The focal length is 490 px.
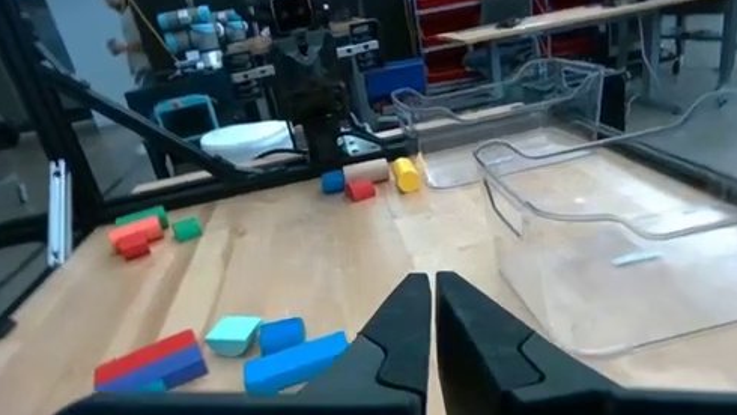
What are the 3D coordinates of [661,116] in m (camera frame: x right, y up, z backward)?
(2.045, 0.636, -3.321)

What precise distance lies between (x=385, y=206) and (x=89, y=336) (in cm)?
33.4

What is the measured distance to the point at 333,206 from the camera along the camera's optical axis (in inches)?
24.80

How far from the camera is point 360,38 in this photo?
0.563 m

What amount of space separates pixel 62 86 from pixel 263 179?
0.965 ft

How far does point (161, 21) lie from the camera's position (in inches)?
97.01

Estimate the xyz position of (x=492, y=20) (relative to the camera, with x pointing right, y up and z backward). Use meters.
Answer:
(1.031, 1.553, -4.008)

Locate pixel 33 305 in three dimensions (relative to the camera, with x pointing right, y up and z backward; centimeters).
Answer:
(-36.3, -10.7, -53.7)

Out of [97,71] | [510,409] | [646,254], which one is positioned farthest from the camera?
[97,71]

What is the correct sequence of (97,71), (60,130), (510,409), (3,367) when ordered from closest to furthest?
(510,409), (3,367), (60,130), (97,71)

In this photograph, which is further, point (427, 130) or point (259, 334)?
point (427, 130)

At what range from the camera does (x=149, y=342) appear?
0.426 meters

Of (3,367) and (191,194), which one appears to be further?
(191,194)

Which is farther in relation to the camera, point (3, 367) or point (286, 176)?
point (286, 176)

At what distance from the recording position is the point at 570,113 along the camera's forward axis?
27.93 inches

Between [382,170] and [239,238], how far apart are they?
218 millimetres

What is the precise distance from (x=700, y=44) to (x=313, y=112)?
4445 millimetres

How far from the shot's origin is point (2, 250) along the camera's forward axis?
747 millimetres

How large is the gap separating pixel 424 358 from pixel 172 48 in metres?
2.794

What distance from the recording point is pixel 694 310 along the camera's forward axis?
326mm

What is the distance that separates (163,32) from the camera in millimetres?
2477

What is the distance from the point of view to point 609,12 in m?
3.099

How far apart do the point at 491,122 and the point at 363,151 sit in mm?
206
